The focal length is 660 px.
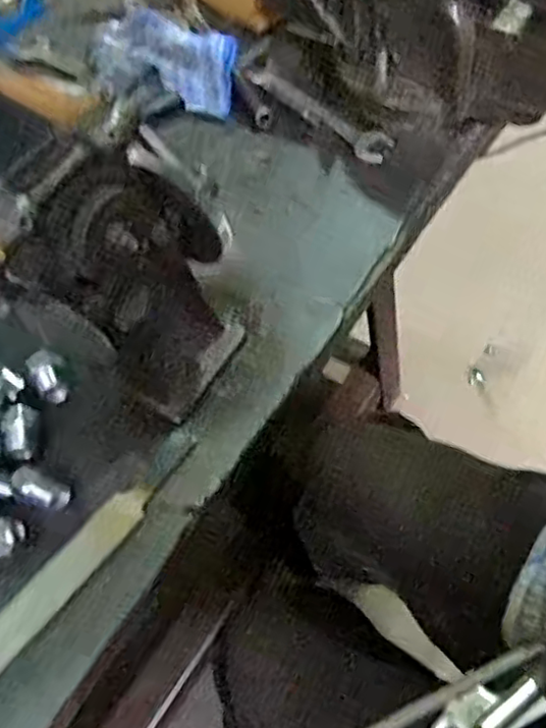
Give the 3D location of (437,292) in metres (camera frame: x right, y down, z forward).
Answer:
(0.306, -0.131, 1.180)

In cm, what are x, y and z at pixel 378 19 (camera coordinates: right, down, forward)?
(9.0, -28.3, 54.6)

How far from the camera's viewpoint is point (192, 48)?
0.617 metres

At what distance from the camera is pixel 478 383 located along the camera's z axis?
109.7cm

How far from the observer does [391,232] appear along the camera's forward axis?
20.86 inches

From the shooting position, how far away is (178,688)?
2.617 ft

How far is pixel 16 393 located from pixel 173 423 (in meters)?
0.109

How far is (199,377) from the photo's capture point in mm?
473

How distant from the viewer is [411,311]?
115.5 centimetres

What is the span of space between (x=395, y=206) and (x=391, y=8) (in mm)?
153

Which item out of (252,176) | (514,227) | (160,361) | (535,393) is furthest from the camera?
(514,227)

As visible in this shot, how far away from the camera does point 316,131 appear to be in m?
0.583

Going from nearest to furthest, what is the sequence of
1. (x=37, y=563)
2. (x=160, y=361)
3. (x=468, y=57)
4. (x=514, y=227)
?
(x=37, y=563)
(x=160, y=361)
(x=468, y=57)
(x=514, y=227)

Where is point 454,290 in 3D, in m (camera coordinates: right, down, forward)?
(0.341, -0.136, 1.185)

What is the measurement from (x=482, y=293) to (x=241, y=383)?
826 millimetres

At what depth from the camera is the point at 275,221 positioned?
1.850ft

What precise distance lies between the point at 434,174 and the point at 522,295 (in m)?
0.704

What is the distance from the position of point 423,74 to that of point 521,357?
0.686 metres

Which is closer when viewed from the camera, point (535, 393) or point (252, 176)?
point (252, 176)

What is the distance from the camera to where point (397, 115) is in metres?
0.579

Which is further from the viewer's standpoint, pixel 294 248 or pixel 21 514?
pixel 294 248

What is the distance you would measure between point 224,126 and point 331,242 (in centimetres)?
15.9

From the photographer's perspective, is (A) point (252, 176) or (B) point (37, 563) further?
(A) point (252, 176)
